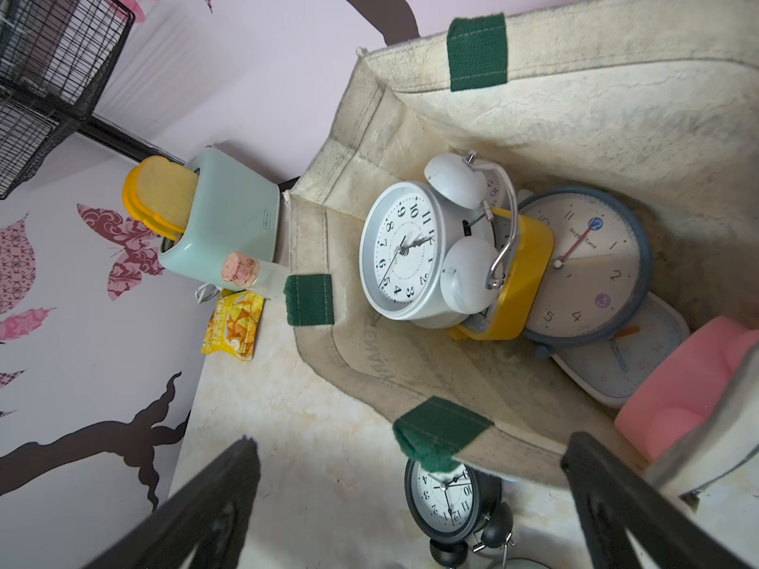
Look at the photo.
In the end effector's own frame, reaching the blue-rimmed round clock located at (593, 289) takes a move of 14.1 centimeters right, 3.5 centimeters down and 15.9 centimeters forward.
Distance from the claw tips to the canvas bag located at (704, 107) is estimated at 21.0 centimeters.
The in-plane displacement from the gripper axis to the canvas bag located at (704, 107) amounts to 14.9 centimeters right and 8.6 centimeters up.
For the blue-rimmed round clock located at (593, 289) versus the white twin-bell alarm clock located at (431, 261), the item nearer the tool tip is the white twin-bell alarm clock.
